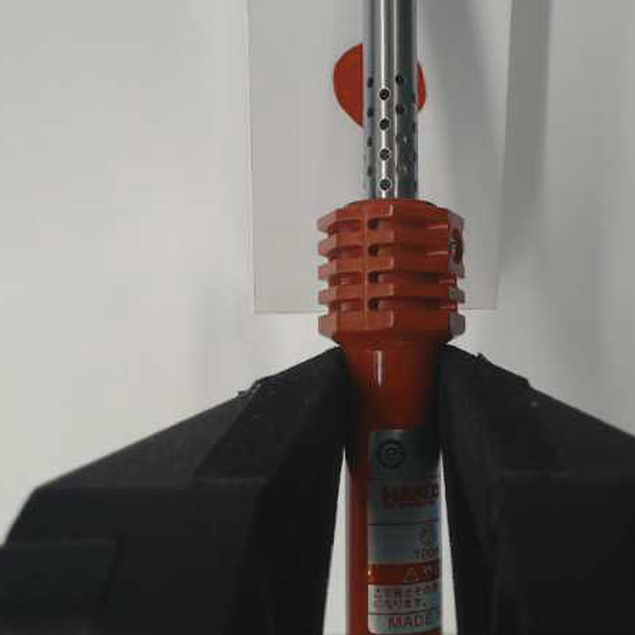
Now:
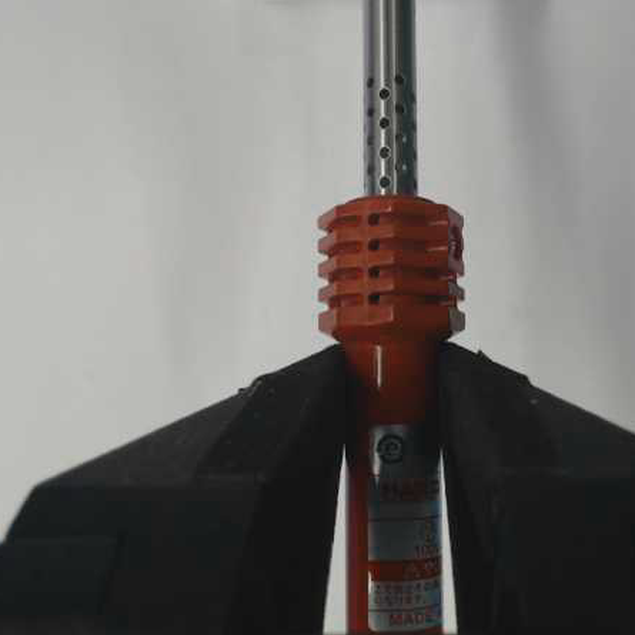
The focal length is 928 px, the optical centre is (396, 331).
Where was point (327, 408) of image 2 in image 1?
on the gripper
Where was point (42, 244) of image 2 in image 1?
hidden
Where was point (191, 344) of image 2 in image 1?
hidden
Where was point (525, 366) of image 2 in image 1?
hidden
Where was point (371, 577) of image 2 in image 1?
moved
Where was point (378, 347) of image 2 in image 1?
moved
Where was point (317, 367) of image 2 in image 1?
on the gripper
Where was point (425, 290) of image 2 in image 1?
moved
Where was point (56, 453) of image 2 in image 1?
out of view
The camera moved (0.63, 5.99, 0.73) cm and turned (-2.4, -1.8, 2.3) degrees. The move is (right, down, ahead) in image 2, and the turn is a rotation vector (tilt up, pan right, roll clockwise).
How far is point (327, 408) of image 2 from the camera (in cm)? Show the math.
Match in image 1: it moves with the camera, so can't triangulate
Estimated depth ≈ 13.1 cm
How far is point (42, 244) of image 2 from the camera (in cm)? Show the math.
Match in image 1: hidden, so can't triangulate
Estimated depth ≈ 23.2 cm
